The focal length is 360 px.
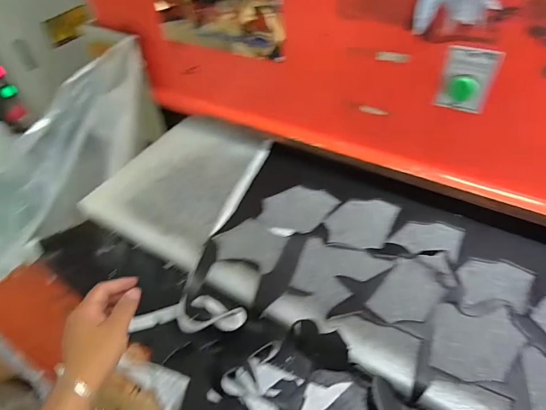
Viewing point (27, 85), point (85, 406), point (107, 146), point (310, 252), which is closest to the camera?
point (85, 406)

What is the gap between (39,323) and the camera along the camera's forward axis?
0.59 metres

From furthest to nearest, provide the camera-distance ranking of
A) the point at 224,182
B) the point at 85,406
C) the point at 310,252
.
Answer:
the point at 224,182 > the point at 310,252 > the point at 85,406

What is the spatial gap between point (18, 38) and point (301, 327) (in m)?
1.16

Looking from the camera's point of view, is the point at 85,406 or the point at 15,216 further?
the point at 15,216

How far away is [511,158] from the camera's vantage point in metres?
0.56

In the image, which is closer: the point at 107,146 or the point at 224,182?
the point at 224,182

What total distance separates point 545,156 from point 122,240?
0.72m

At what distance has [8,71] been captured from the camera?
3.521 feet

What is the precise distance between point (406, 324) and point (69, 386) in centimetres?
42.5

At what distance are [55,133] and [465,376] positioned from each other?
874 mm

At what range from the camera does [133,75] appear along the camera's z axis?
2.562 feet

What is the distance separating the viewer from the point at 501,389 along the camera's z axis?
44.9cm

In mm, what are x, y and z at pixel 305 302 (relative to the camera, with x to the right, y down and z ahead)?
(50, 149, 547)

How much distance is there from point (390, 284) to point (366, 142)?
287 millimetres

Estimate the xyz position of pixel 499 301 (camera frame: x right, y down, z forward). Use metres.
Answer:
(0.331, 0.140, 0.523)

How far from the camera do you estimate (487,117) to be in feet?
1.85

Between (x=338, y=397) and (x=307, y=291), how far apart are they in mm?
150

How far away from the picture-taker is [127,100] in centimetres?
80.1

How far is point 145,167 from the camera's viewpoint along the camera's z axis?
0.79 meters

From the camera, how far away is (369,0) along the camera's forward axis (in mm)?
503

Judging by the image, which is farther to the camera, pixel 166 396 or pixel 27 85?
pixel 27 85

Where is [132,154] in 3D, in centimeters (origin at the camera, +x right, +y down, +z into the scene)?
(-33.7, -12.0, 85.8)
